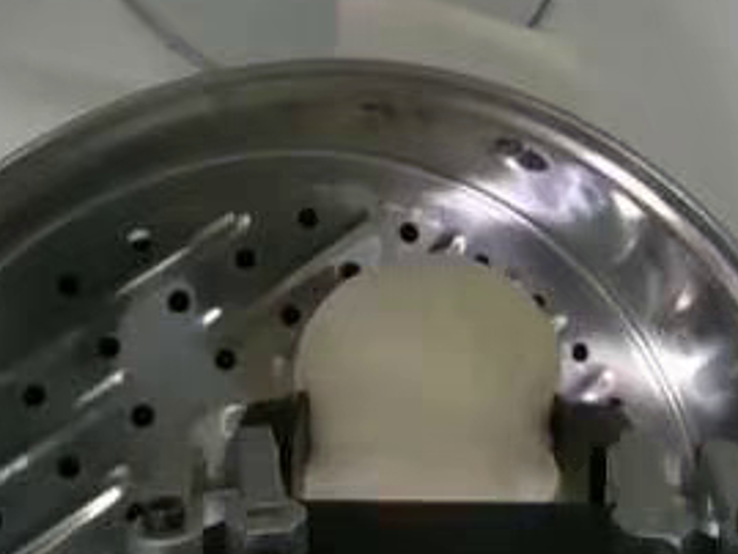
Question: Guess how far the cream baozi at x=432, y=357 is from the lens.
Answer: 0.229 metres

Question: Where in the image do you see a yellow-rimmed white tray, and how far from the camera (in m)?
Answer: not in this picture

